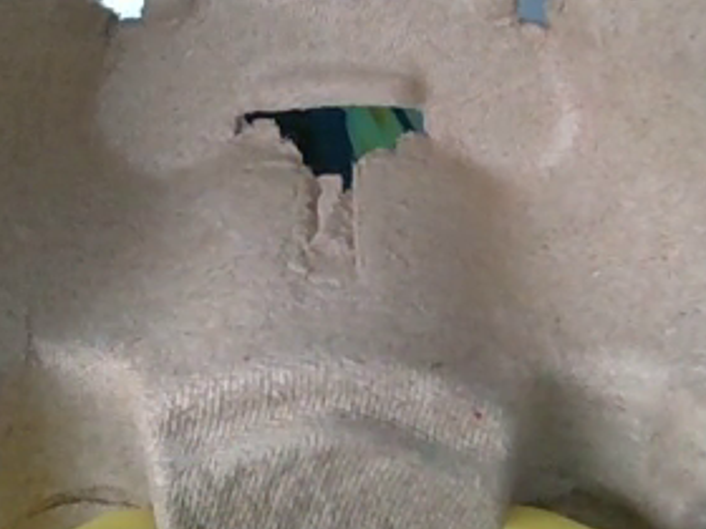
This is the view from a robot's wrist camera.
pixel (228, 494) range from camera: 85 millimeters
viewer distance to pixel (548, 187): 105 millimeters
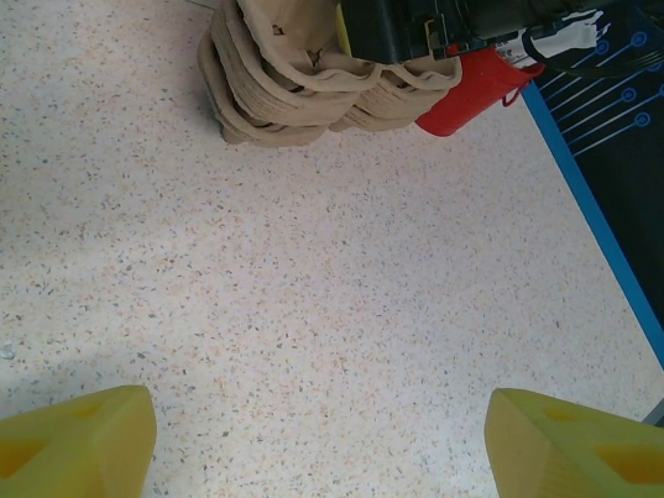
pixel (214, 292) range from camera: 340 millimeters
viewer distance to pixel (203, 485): 294 millimeters
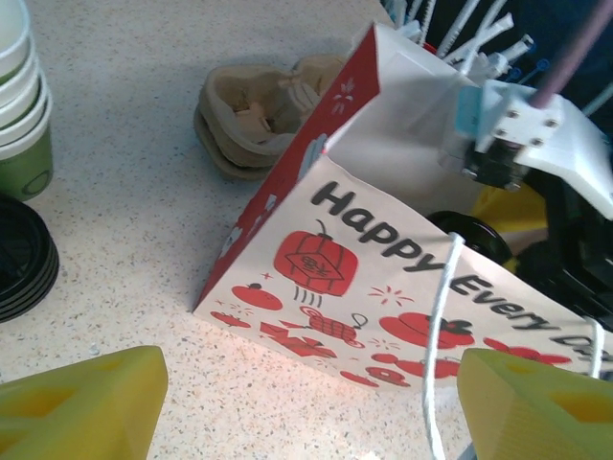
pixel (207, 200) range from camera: 405 millimeters
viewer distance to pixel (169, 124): 422 millimeters
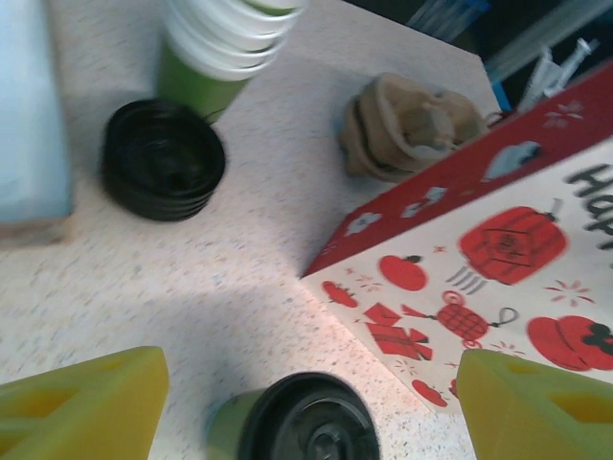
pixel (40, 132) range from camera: 263 millimeters
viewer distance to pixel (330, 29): 538 millimeters
